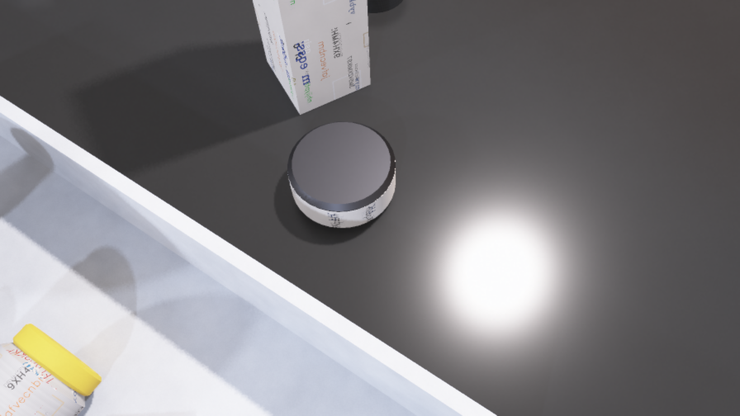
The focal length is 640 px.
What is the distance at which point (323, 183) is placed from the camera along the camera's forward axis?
48.6cm

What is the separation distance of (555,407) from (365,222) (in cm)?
19.2

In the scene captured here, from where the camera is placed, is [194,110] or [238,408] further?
[194,110]

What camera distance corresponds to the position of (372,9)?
2.037ft

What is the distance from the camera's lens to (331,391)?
0.439 meters

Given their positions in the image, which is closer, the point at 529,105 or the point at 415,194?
the point at 415,194

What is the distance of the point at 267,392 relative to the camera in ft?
1.442

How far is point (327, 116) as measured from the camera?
56.2cm

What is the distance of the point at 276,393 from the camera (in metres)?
0.439

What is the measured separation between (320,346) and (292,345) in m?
0.025

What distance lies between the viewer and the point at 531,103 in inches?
22.18

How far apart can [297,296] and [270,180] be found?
15.9cm

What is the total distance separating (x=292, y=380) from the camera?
17.44 inches

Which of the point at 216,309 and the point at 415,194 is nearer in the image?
the point at 216,309

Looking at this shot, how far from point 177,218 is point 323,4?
0.626 feet

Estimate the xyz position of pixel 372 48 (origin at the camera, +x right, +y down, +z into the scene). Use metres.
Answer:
(0.002, -0.151, 0.602)

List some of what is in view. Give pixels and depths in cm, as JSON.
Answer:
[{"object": "jar", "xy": [42, 376], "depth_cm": 38.7}, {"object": "can", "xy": [342, 174], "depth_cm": 48.9}]

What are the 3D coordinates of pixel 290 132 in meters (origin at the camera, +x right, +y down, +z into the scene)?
(-0.069, -0.066, 0.555)
